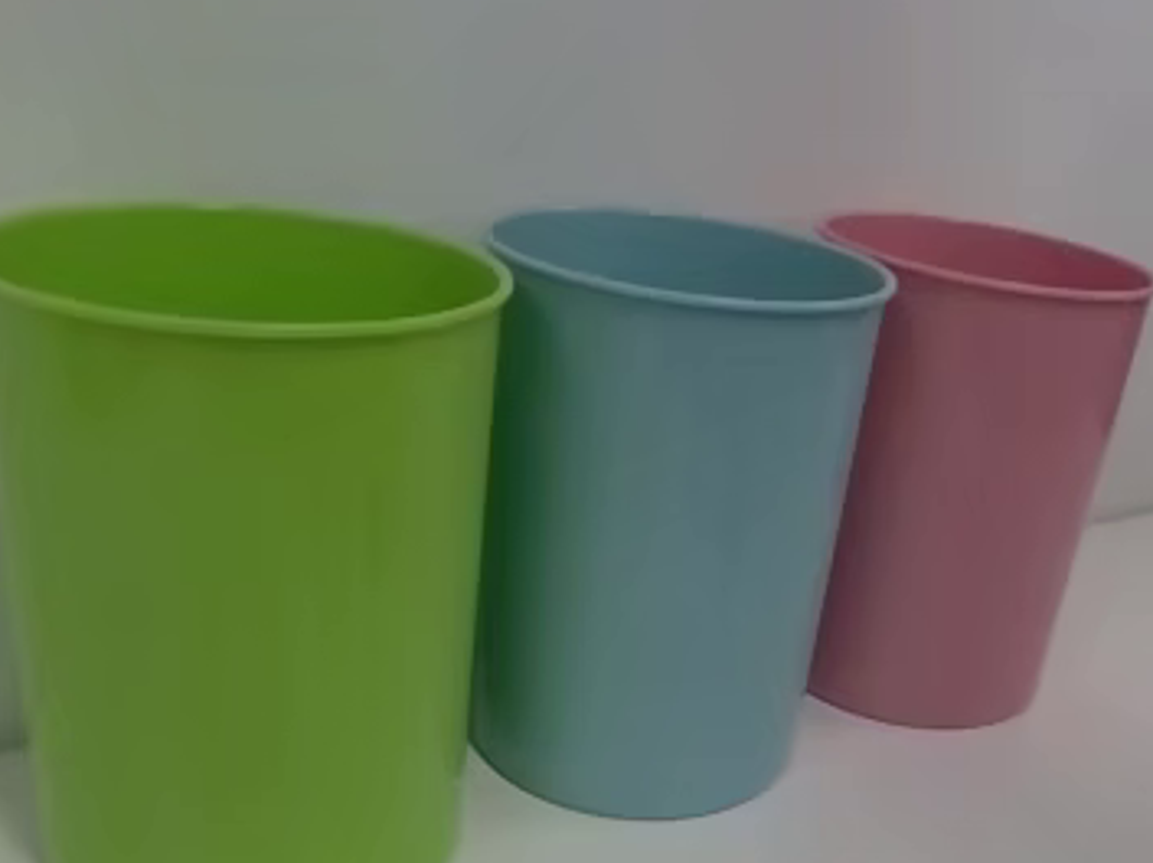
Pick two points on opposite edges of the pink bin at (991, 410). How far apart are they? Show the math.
Physical size ≈ 25.5 cm
Opposite edges: (976, 722), (990, 226)
Apparent size = √((990 - 976)² + (722 - 226)²) = 496 px
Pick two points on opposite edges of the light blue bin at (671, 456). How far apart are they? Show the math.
Physical size ≈ 26.5 cm
Opposite edges: (634, 814), (697, 219)
Apparent size = √((697 - 634)² + (814 - 219)²) = 598 px
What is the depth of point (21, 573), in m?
0.394
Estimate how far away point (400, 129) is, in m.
0.522
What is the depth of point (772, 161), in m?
0.638
